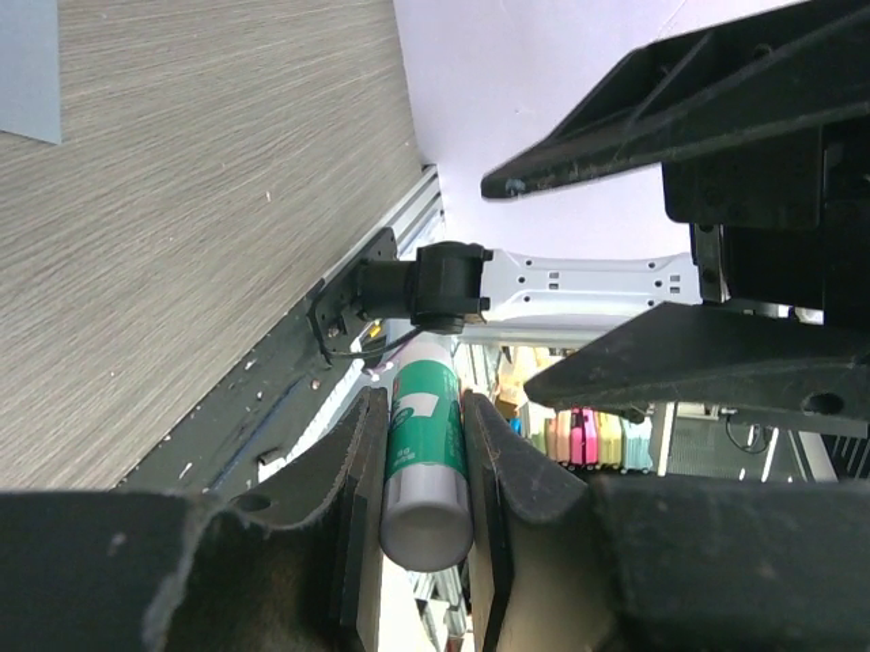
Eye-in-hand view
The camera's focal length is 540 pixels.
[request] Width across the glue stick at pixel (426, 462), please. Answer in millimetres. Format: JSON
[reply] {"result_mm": 16}
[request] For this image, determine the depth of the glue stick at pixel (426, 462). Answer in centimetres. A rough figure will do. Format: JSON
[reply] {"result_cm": 11}
